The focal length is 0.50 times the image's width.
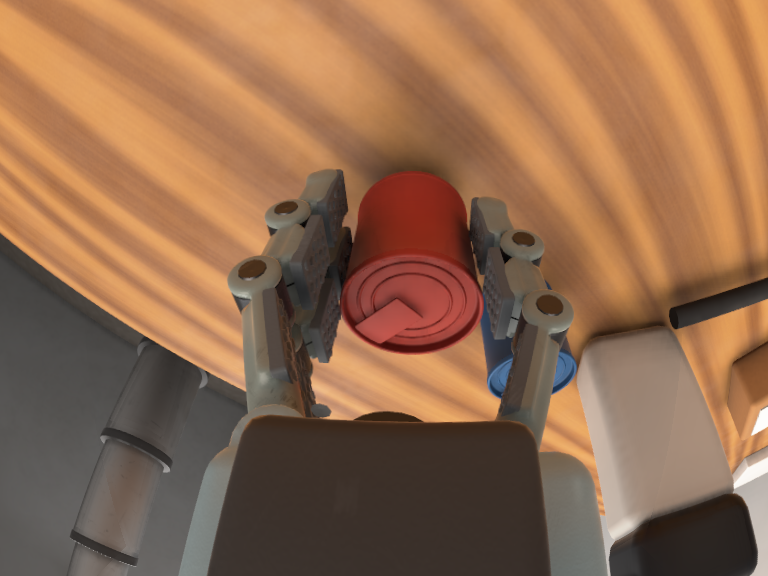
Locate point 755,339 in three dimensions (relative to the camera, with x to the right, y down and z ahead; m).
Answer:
(0.378, 0.052, 0.255)

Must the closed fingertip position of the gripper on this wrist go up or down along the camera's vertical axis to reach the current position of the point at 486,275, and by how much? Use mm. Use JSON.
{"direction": "down", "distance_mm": 19}

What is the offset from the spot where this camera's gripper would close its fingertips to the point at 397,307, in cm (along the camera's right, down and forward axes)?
(-0.5, 3.0, -0.7)

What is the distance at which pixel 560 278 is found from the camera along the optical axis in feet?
0.731

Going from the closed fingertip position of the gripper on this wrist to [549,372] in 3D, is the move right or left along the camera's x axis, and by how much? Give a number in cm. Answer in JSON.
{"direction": "right", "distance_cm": 3.1}

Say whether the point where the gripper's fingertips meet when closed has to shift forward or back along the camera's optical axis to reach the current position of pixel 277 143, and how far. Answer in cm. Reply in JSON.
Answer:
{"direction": "forward", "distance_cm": 3.2}

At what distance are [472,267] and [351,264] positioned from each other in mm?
43

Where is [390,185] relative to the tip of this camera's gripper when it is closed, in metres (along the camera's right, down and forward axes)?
(-0.007, -0.020, 0.013)

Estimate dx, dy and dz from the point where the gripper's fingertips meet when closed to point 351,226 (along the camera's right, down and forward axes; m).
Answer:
(-0.028, -0.011, 0.064)

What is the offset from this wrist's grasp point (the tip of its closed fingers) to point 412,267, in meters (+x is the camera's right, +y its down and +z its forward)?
(0.000, 0.016, -0.018)

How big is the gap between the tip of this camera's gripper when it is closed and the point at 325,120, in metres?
0.071

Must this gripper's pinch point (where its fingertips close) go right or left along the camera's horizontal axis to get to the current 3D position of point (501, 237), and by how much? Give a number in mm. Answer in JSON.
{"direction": "right", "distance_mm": 29}

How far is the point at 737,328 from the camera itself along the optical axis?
245 millimetres

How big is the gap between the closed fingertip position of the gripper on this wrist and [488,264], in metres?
0.039

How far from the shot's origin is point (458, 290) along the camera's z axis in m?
0.132

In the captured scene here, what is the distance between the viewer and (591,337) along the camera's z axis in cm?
26.0

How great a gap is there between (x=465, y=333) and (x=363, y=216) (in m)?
0.062

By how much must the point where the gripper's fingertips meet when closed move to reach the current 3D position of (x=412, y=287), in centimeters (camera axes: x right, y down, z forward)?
(0.0, 2.3, -1.1)

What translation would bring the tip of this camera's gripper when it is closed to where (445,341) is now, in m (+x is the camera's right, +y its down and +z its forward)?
(0.015, 0.044, 0.006)

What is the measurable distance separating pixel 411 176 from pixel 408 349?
2.87 inches
